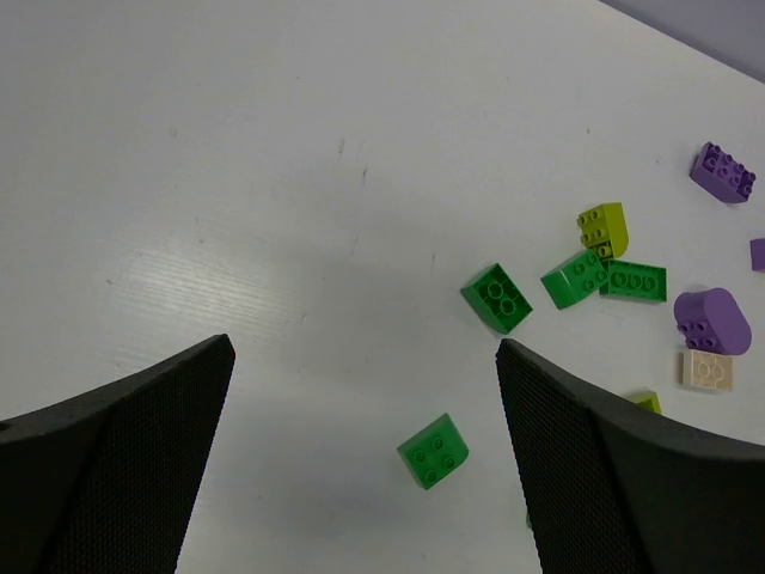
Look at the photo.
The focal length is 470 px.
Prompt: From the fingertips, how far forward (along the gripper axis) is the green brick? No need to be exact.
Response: 43mm

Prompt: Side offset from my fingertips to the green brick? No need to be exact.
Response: Right 43mm

